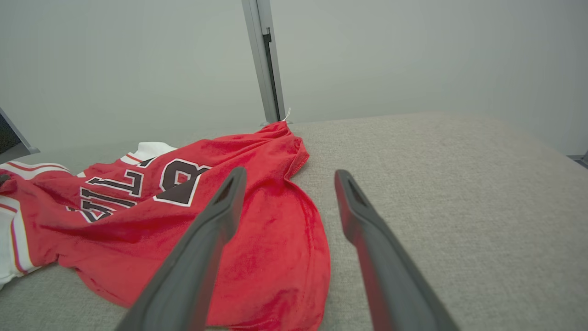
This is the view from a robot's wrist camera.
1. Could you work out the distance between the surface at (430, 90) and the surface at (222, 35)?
23.0 inches.
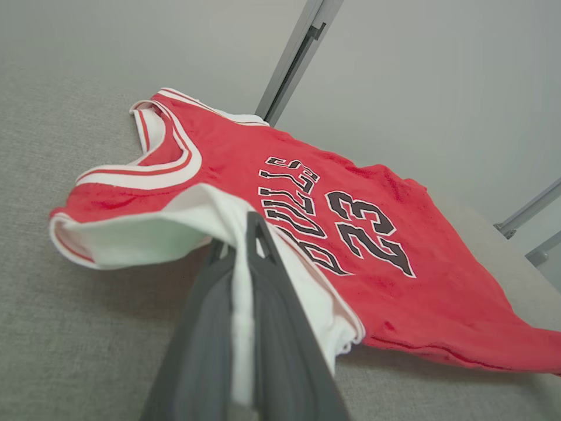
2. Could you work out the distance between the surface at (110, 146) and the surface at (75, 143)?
1.0 inches.
